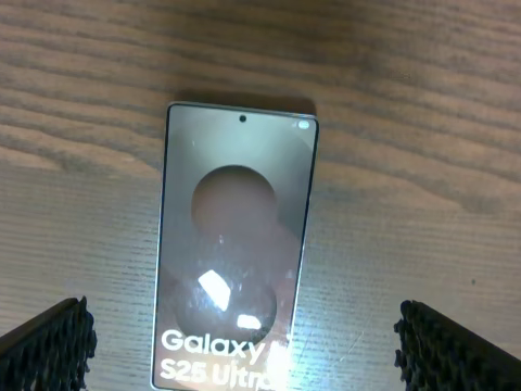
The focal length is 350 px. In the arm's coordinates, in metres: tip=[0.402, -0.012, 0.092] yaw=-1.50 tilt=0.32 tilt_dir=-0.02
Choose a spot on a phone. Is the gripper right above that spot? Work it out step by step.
Phone: pixel (240, 155)
Spot straight below the gripper: (247, 235)
Offset right in the image ≈ -0.004 m
Offset up in the image ≈ 0.041 m
Image right, in the arm's axes = (cos(yaw), sin(yaw)) = (cos(-1.50), sin(-1.50)) = (0.071, -0.997)
Image up, in the arm's axes = (-sin(yaw), cos(yaw)) = (0.997, 0.071)
Move = offset right × image right + offset up × image up = -0.004 × (0.071, -0.997) + 0.041 × (0.997, 0.071) = (0.041, 0.007) m
Target = tip + move = (0.402, -0.012) + (0.041, 0.007) = (0.443, -0.005) m
Distance to move = √(0.041² + 0.007²) = 0.042 m
Lined up (within 0.02 m)? 0.042 ≥ 0.02, so no
